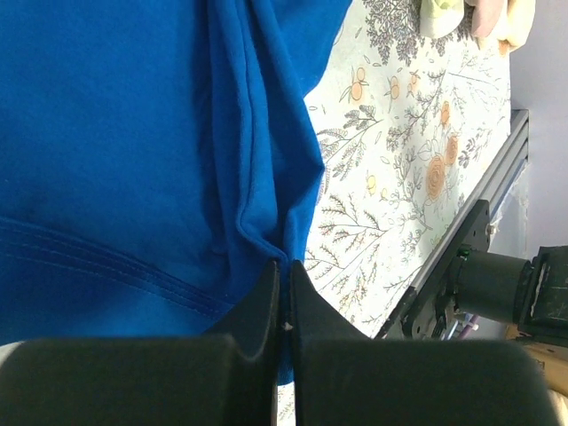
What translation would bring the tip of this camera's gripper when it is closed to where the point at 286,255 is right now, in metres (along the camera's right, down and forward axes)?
(-0.001, -0.005, -0.009)

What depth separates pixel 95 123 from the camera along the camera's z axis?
0.113 m

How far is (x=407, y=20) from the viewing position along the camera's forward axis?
261mm

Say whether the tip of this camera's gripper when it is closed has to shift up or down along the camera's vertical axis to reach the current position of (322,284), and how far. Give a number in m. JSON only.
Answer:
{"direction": "down", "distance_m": 0.023}

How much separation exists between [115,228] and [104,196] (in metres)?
0.011

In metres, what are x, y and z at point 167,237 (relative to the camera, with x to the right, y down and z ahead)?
(-0.041, 0.009, 0.135)

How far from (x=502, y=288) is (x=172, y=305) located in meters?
0.303

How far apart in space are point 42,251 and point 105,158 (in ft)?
0.105

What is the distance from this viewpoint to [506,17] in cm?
32.4

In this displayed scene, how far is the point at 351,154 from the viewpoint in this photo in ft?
0.764

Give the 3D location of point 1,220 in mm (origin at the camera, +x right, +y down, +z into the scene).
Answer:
(-74, 2, 101)

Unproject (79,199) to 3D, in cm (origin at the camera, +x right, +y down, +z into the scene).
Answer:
(-6.1, -0.4, 11.4)

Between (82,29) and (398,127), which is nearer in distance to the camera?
(82,29)

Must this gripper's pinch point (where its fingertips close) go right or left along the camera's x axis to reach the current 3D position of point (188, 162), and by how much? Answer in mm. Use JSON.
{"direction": "left", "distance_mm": 35}

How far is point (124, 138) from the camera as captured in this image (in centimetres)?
12.0

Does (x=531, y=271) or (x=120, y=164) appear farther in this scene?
(x=531, y=271)

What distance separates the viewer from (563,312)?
11.06 inches

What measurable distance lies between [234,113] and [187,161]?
0.080ft

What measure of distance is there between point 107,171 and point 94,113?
1.8cm

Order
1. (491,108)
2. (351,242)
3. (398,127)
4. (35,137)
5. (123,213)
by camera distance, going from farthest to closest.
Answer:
1. (491,108)
2. (398,127)
3. (351,242)
4. (123,213)
5. (35,137)

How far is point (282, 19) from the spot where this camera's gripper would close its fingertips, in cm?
10.2

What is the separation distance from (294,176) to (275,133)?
0.060ft

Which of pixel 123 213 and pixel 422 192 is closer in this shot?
pixel 123 213

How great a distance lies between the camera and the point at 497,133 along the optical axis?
44.8cm

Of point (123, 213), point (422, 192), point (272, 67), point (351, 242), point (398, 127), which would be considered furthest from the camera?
point (422, 192)

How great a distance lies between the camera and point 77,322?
0.119 metres

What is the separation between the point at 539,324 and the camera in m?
0.298
